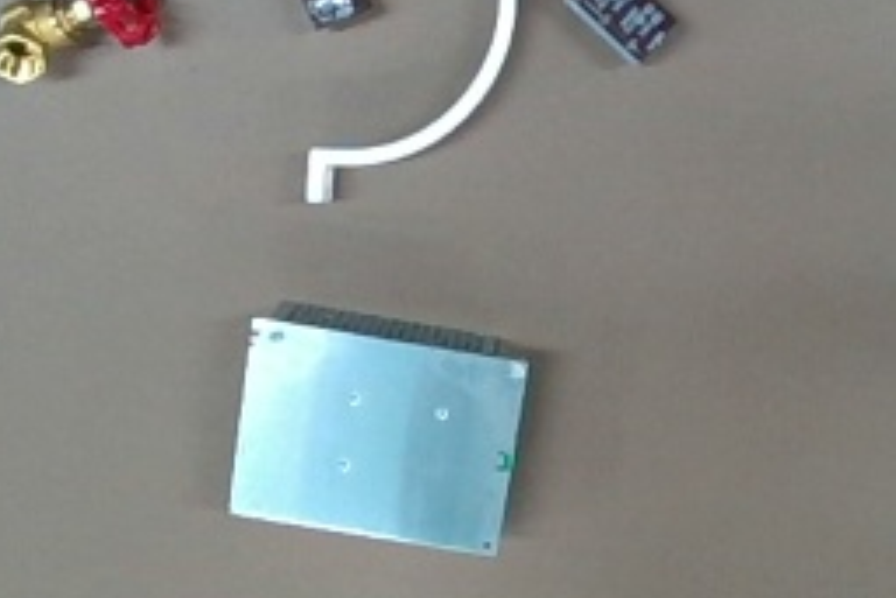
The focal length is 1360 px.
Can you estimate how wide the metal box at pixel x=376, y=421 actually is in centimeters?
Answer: roughly 13.0cm
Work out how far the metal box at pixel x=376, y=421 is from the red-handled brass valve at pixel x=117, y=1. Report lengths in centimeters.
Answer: Straight line: 22.5cm.
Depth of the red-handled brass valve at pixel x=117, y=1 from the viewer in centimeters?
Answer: Roughly 60.4cm.
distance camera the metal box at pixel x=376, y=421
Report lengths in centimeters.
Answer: It's roughly 63.8cm from the lens.
